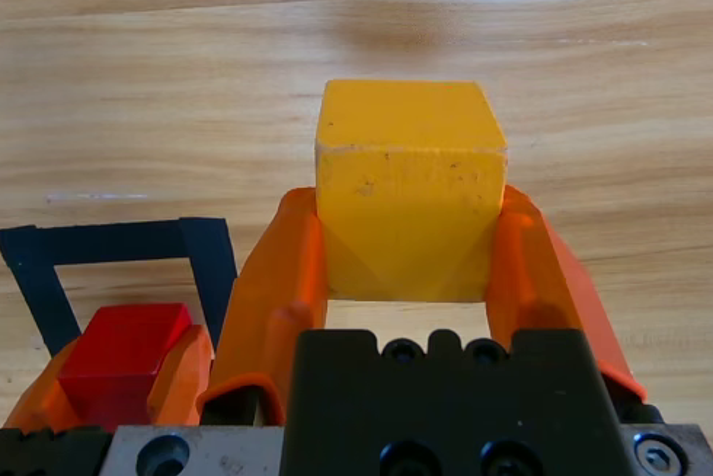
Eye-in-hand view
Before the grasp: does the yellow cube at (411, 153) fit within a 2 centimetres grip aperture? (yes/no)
no
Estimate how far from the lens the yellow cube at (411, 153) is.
121 millimetres
